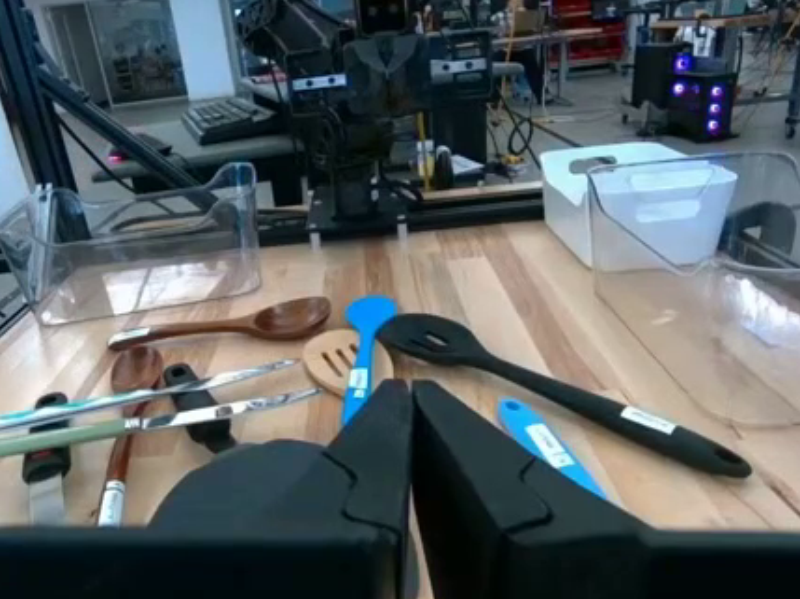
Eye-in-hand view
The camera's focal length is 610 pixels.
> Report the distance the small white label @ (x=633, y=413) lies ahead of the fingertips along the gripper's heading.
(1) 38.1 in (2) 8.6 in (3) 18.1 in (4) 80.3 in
(2) 8.6 in
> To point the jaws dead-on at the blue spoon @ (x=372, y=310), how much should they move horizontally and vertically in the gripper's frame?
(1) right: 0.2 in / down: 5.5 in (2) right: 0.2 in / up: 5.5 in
(1) right: 0.2 in / down: 5.5 in
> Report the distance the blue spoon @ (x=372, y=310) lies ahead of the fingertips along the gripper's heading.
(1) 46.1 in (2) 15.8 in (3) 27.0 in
(2) 15.8 in
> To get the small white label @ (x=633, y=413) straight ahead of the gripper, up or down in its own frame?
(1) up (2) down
(2) down
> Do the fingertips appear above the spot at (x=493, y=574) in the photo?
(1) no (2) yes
(2) yes
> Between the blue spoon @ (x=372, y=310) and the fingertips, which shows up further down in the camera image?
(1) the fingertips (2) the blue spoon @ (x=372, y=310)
(1) the fingertips
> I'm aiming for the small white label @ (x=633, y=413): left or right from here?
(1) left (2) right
(2) right
